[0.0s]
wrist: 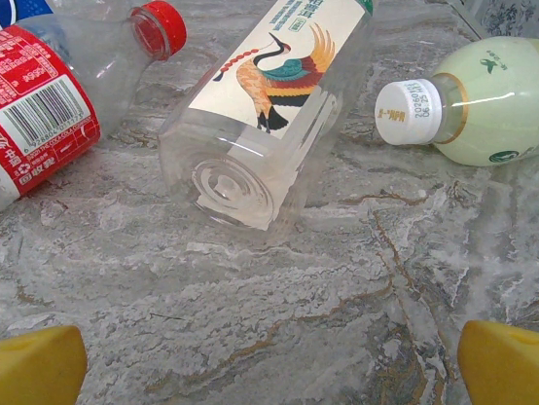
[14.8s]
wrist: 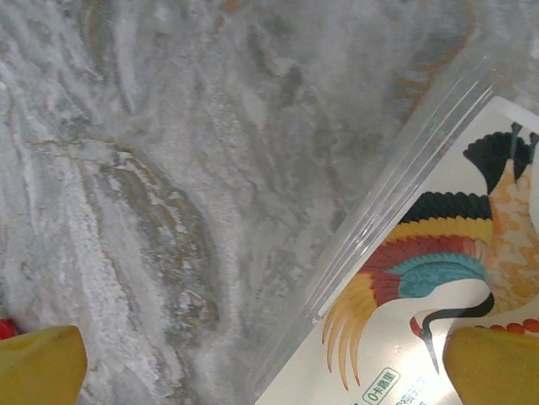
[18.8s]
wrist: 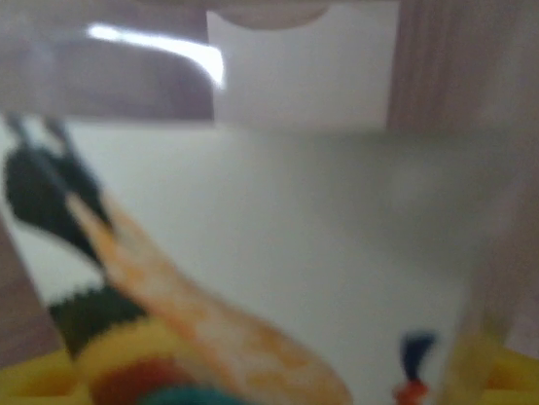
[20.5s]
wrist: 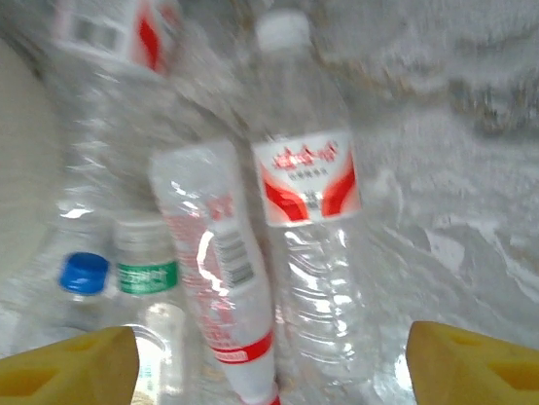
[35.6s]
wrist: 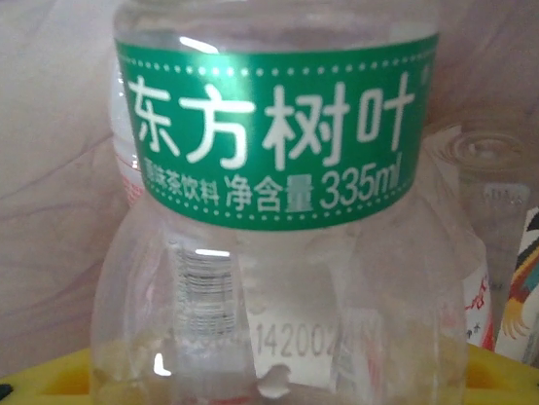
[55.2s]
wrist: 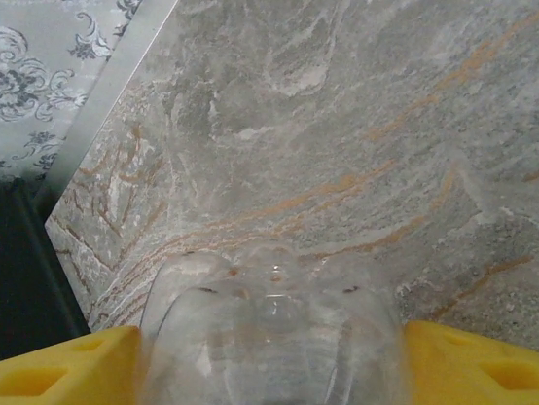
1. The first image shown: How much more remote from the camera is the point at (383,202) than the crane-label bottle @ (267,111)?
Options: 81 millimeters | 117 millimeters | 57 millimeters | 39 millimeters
57 millimeters
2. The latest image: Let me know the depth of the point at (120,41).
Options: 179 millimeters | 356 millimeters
179 millimeters
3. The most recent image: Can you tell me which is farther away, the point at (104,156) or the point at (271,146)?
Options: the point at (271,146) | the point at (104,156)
the point at (104,156)
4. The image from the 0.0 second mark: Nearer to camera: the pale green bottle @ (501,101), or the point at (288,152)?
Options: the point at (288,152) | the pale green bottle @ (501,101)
the point at (288,152)
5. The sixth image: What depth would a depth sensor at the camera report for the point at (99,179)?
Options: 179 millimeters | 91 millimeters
179 millimeters
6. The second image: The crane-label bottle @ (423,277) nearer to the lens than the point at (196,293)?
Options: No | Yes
Yes
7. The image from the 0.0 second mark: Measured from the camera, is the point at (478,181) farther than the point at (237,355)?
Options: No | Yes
Yes
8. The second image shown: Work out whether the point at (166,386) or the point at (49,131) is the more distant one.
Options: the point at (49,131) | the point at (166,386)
the point at (166,386)
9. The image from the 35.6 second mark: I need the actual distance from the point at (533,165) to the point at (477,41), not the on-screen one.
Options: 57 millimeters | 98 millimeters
98 millimeters
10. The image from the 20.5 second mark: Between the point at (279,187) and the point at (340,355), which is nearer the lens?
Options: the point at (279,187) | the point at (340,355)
the point at (279,187)
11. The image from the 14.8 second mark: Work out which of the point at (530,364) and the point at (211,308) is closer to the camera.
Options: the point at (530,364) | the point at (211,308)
the point at (530,364)
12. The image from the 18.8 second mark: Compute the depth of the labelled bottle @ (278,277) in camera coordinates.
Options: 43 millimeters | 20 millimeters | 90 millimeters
90 millimeters
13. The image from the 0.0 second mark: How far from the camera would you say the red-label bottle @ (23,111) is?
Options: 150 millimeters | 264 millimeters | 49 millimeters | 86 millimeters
150 millimeters
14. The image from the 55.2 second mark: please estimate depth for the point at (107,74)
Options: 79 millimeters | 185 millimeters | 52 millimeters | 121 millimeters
185 millimeters
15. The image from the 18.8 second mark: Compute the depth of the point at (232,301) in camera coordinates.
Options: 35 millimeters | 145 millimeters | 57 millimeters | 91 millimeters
91 millimeters
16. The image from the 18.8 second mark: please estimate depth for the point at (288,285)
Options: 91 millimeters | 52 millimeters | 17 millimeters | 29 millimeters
91 millimeters
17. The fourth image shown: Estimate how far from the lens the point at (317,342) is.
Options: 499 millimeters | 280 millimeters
280 millimeters
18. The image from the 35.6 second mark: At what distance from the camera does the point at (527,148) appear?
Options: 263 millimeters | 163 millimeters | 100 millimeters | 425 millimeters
263 millimeters
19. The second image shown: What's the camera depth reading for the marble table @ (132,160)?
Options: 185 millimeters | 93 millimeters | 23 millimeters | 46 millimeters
185 millimeters
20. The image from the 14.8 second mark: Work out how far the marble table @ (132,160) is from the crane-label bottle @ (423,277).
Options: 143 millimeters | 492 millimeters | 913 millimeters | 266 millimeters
143 millimeters
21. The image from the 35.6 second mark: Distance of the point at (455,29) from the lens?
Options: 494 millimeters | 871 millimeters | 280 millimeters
280 millimeters
